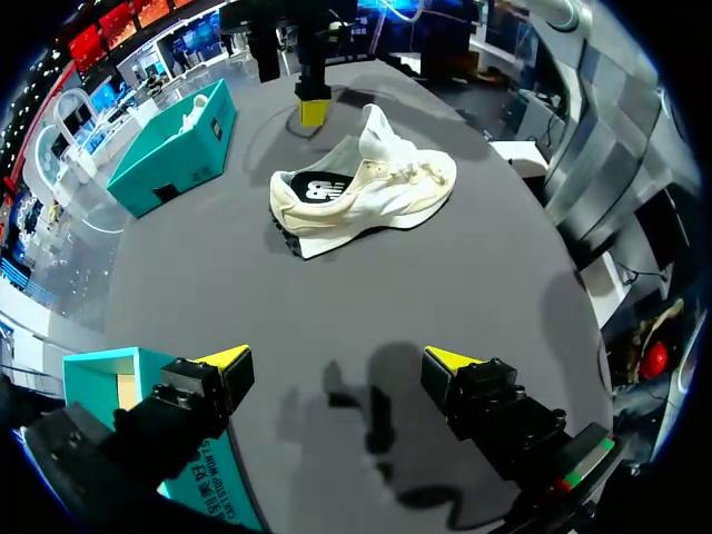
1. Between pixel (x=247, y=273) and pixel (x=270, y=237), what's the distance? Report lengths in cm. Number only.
6.7
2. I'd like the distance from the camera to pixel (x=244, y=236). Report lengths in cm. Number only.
36.1
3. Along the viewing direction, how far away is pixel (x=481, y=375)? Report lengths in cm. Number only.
6.9
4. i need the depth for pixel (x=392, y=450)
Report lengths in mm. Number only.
210
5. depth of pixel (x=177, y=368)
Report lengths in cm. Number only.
6.1
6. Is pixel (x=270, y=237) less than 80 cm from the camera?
Yes.
